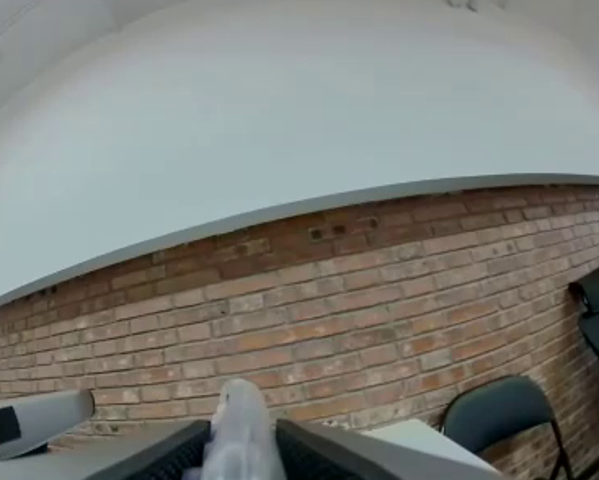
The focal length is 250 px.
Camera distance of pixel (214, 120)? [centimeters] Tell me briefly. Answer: I'd estimate 77.7cm.
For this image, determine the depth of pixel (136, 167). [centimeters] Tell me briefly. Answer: 70.6cm, roughly.
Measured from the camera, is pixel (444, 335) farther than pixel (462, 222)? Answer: No
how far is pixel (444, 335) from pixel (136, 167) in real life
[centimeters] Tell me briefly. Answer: I get 110.9cm.
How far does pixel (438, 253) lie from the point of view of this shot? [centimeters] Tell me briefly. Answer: 78.9cm, roughly.
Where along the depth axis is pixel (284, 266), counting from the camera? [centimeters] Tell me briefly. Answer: Close to 74.7cm.
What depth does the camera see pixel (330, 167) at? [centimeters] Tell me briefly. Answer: Looks like 71.5cm.
